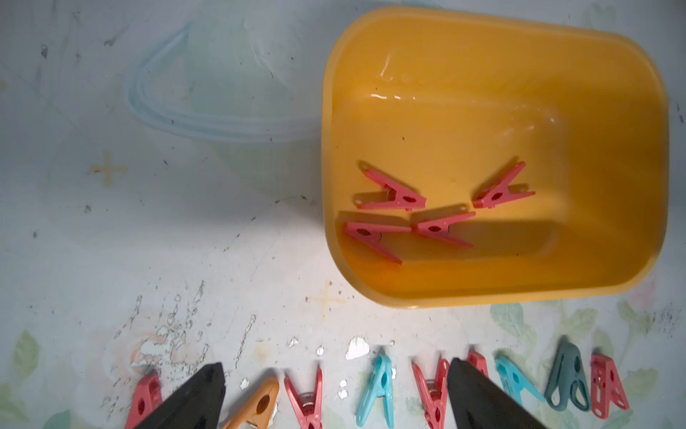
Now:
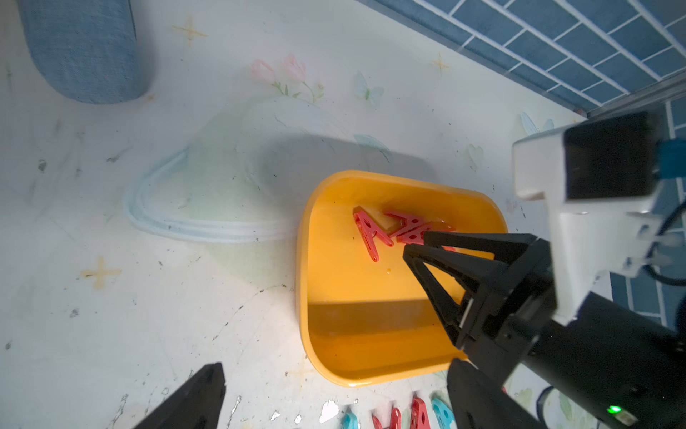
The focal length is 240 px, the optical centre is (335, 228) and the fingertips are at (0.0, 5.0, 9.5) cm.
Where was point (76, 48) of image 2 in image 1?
out of view
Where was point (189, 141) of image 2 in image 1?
[190, 17]
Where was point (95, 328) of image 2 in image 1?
[107, 225]
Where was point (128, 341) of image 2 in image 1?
[138, 242]
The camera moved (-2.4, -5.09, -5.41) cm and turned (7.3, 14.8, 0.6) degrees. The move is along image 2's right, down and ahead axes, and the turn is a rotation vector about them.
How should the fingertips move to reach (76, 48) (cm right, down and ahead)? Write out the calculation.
Match in image 1: out of view, so can't triangulate
Depth ≈ 16.6 cm
Right of the camera ≈ -17.8 cm
Down from the camera ≈ -11.7 cm
Offset = (right, down, depth) - fingertips = (-17.8, -11.7, 16.6) - (0.0, 5.0, 9.5) = (-17.8, -16.7, 7.1) cm
Between the fingers? no
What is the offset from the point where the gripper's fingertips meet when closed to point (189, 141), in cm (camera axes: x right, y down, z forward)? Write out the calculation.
Match in image 1: (190, 17)
Lens distortion: small
Corrected for the turn = (190, 17) rotated by (-7.3, -14.8, -0.6) degrees = (109, 31)
Disparity in y = 31 - 141 = -110 px
Pixels from centre = 31 - 228 = -197 px
Depth = (focal length * move down - pixels from centre * move ahead) / disparity = (240 * (-5.09) - (-197) * (-5.41)) / (-110) = (-1221.6 - 1065.77) / (-110) = -2287.37 / (-110) = 20.8 cm
Right of the camera ≈ -12.6 cm
Down from the camera ≈ -7.1 cm
Offset = (right, down, depth) - fingertips = (-12.6, -7.1, 20.8) - (0.0, 5.0, 9.5) = (-12.6, -12.1, 11.3) cm
Between the fingers? no
